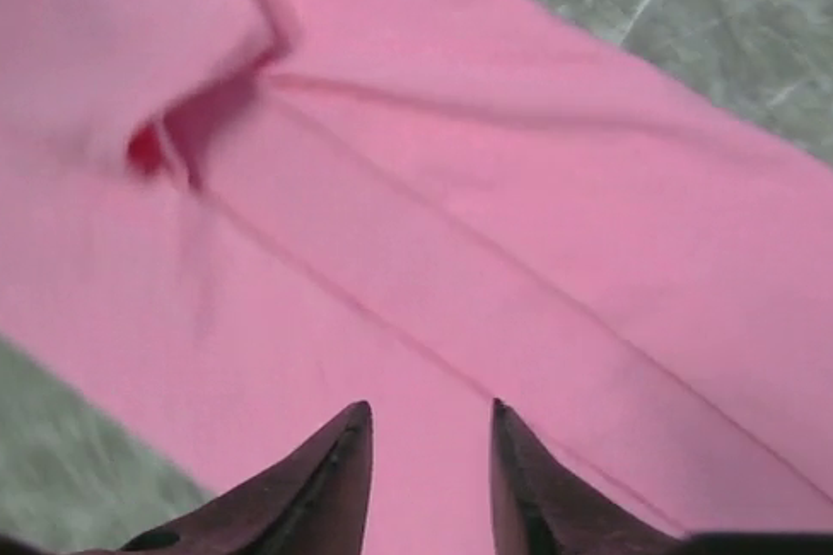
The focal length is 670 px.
the pink cloth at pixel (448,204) offset from the gripper tips along pointing direction: 13.7 centimetres
end effector lateral offset to the pink cloth: 0.2 centimetres to the right
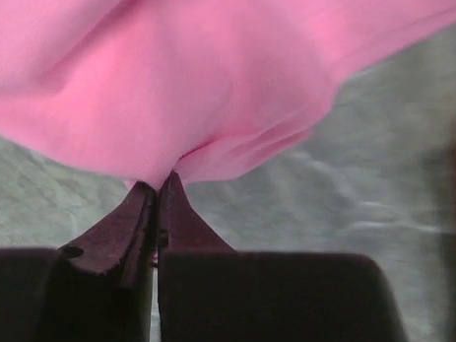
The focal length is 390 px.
the pink cloth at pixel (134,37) offset from the gripper tips along pointing direction: 4.1 centimetres
end effector lateral offset to the pink cloth: 1.0 centimetres to the left
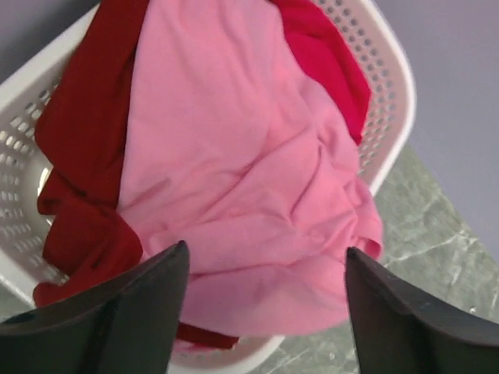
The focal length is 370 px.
the white basket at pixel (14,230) offset from the gripper tips along pointing direction: 5.2 centimetres
end effector lateral offset to the white basket: 16.1 centimetres to the left
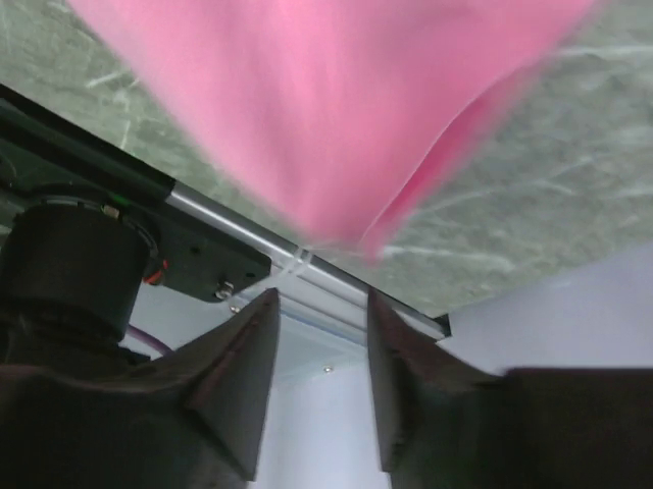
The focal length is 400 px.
the pink cloth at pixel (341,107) offset from the gripper tips along pointing direction: 7.4 centimetres
end effector lateral offset to the pink cloth: 0.8 centimetres to the right
